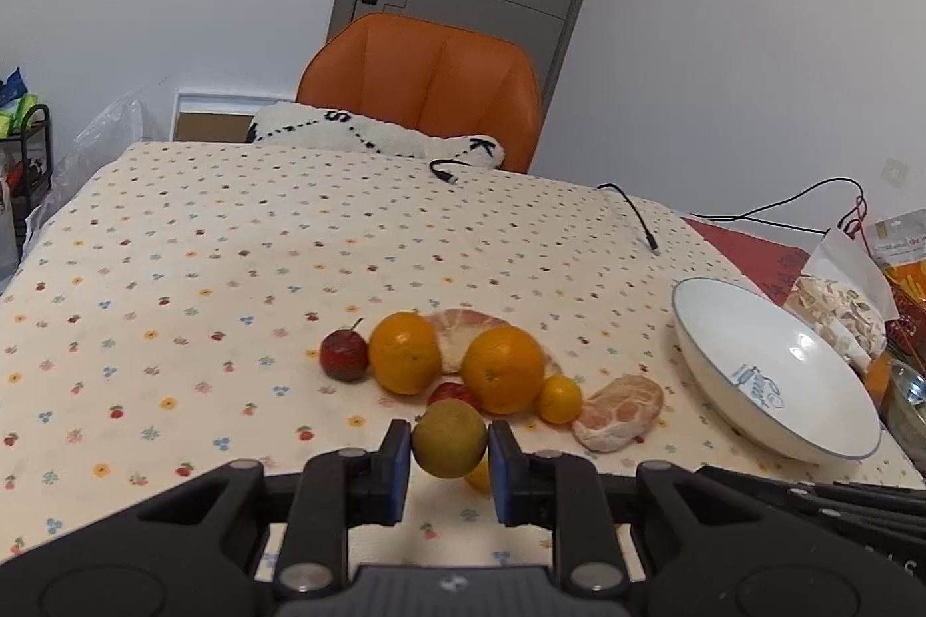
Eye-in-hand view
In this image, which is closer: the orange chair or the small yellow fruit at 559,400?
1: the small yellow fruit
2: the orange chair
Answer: 1
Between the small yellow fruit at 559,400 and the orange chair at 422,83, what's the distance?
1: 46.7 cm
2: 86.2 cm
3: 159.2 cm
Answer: 2
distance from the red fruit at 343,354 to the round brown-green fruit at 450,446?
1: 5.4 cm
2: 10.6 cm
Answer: 2
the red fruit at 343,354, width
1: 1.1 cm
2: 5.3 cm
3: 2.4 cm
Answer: 3
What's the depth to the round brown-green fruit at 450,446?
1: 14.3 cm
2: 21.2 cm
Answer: 1
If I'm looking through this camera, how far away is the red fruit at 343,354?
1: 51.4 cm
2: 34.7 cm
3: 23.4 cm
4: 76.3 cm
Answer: 3
